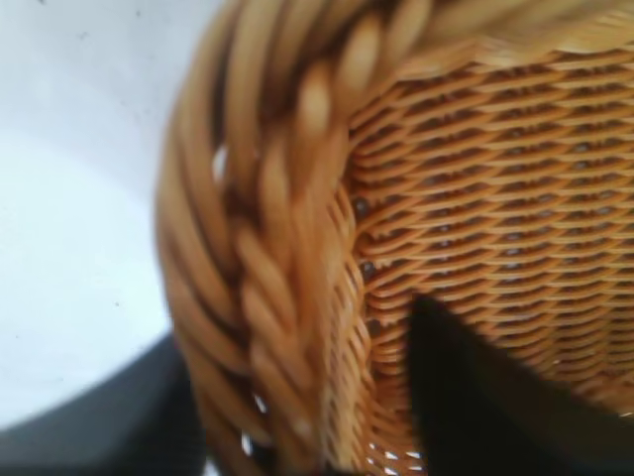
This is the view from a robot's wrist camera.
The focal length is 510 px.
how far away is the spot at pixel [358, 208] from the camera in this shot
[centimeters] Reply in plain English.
Along the camera's viewing axis, the spot at pixel [358, 208] is 14 centimeters out.
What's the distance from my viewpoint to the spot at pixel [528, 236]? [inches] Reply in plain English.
The range from the camera to the spot at pixel [528, 236] is 6 inches.
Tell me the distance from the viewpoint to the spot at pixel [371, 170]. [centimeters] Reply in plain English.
The distance from the camera to the spot at pixel [371, 170] is 14 centimeters.
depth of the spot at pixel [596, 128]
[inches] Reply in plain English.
Seen from the camera, the spot at pixel [596, 128] lies at a depth of 6 inches.
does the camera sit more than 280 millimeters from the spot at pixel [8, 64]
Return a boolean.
false
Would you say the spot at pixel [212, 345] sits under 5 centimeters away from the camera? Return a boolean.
false
